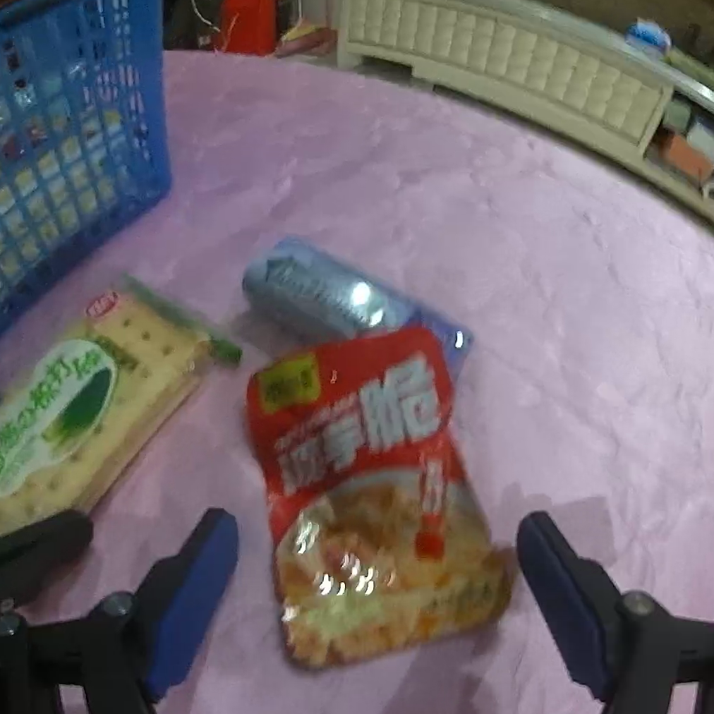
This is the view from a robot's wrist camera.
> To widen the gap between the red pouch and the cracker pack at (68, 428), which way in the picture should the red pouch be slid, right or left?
right
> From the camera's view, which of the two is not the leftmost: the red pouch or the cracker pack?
the red pouch
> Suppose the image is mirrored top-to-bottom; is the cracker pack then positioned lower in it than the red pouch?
yes
